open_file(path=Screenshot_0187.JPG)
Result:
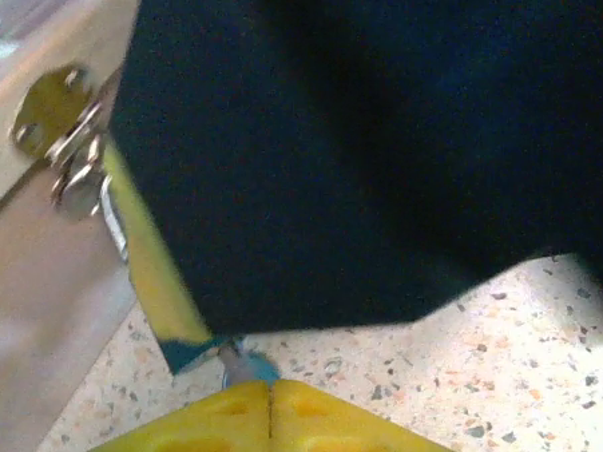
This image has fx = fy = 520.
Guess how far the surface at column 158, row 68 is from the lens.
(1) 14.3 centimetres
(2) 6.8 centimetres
2
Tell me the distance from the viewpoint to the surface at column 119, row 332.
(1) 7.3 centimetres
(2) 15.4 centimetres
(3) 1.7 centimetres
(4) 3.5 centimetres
2
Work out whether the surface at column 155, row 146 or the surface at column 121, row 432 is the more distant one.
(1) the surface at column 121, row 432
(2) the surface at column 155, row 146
1
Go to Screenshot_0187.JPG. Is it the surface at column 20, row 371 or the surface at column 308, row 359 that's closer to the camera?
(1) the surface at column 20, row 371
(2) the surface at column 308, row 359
1
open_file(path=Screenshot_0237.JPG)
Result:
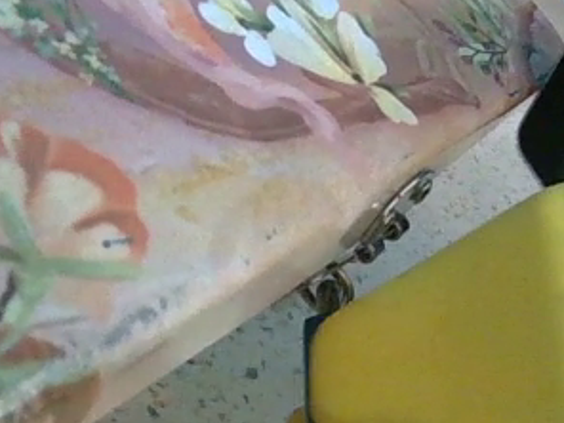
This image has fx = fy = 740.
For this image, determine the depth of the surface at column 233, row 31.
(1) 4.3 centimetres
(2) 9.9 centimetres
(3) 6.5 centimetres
2
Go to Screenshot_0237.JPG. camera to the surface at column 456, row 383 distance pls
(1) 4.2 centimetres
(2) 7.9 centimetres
2
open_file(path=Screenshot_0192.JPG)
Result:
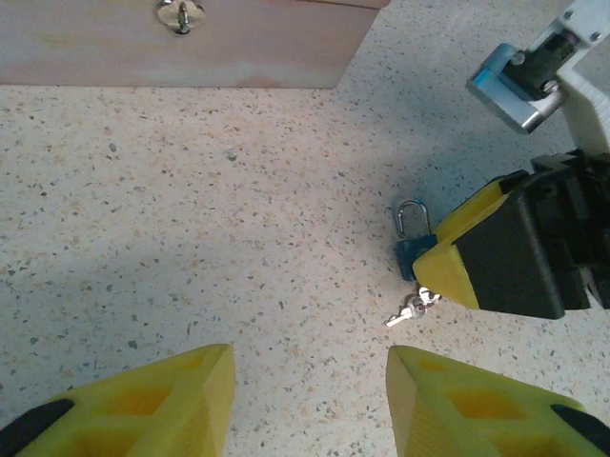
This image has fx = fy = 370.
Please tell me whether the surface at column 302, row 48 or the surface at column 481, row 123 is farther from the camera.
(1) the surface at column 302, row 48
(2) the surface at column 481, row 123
2
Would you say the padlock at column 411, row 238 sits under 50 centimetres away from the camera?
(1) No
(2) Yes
2
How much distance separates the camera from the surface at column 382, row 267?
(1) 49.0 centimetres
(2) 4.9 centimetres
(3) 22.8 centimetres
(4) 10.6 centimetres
3
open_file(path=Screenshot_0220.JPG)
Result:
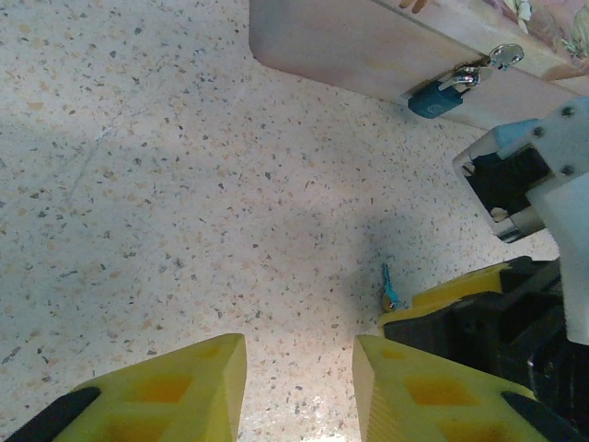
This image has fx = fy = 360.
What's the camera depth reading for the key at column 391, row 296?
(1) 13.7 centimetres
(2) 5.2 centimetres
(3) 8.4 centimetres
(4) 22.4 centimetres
4
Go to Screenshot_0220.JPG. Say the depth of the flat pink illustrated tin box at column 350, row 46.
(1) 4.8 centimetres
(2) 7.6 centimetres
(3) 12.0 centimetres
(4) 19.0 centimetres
4
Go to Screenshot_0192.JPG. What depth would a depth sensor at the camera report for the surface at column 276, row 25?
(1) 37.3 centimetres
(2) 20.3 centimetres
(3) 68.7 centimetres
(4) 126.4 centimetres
2
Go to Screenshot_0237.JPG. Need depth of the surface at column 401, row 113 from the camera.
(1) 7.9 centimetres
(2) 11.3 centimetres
2
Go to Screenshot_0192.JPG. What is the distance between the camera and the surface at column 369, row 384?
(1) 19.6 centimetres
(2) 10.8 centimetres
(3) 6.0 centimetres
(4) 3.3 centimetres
1
